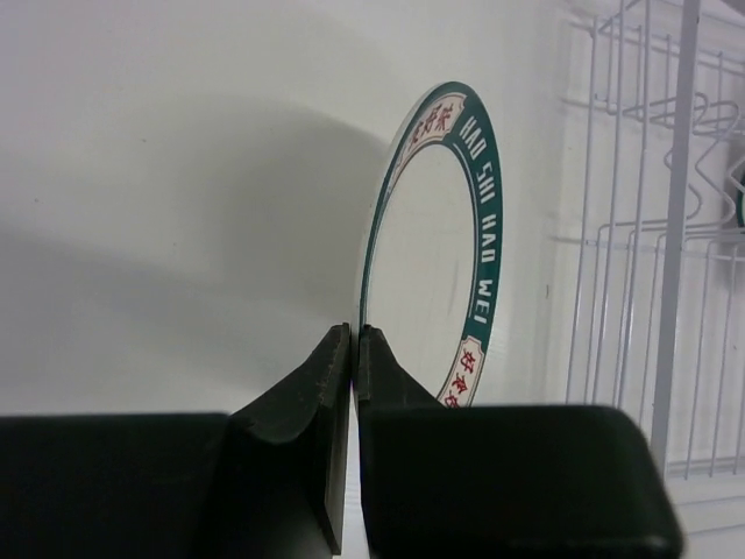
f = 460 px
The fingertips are 15.3 cm off the work surface.
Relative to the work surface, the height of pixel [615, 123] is 0.0 cm.
